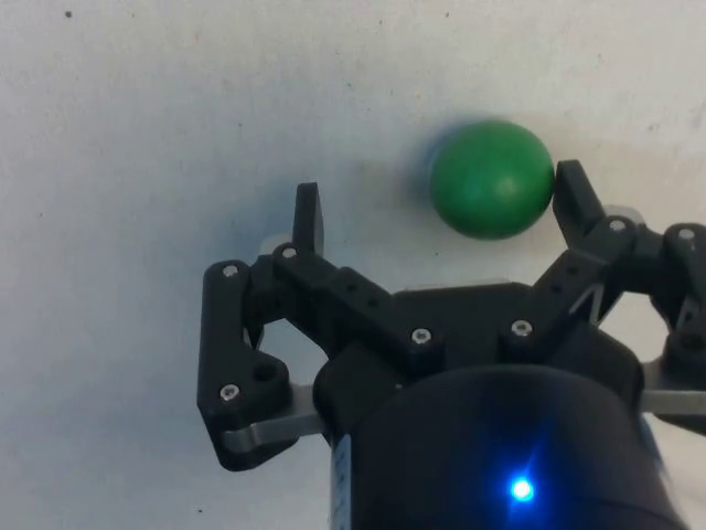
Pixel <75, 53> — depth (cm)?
23.5cm

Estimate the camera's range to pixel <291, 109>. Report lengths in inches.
9.8in

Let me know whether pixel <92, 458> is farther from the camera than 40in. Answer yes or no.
no

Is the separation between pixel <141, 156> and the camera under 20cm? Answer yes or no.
no

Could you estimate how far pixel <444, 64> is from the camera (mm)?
237mm

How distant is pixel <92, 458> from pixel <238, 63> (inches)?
10.7in

